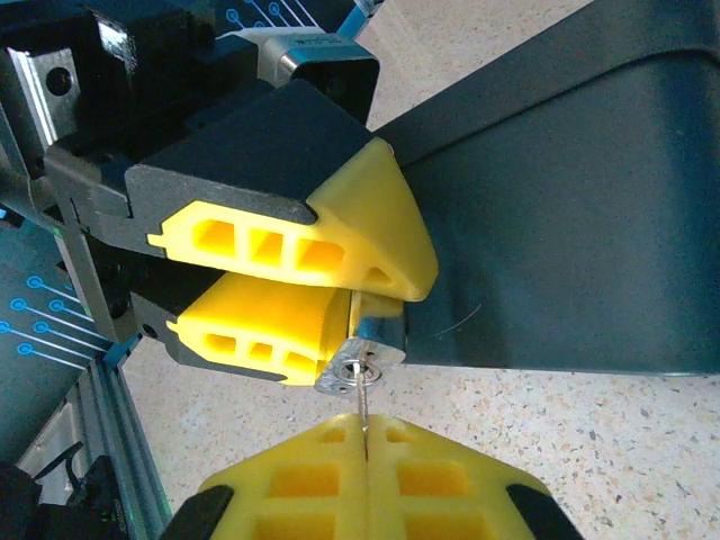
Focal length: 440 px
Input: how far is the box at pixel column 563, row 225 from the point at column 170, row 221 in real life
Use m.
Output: 0.085 meters
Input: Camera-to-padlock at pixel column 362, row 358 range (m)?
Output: 0.104 meters
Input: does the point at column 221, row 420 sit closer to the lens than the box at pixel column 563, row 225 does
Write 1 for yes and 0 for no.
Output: 0
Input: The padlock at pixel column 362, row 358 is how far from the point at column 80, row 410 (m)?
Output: 0.660 meters
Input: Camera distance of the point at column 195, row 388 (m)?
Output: 0.463 meters
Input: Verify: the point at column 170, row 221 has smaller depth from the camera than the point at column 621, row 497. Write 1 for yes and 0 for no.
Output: 1
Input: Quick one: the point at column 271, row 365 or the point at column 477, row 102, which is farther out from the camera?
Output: the point at column 271, row 365
